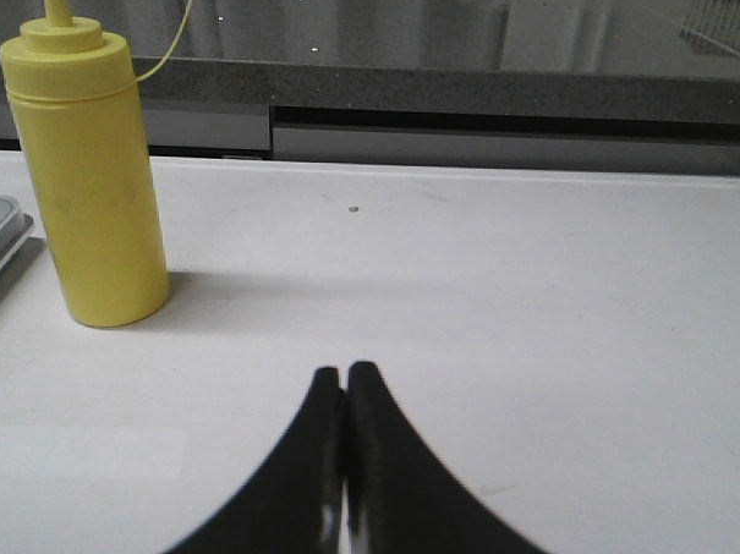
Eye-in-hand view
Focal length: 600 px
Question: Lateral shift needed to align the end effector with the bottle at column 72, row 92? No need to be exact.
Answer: 13 cm to the left

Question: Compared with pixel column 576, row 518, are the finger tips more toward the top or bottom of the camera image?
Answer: top

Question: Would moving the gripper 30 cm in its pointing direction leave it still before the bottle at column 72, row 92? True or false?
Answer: false

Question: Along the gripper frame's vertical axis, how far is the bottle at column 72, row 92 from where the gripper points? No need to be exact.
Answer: 4 cm up

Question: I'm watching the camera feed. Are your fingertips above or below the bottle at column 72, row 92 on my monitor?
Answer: below

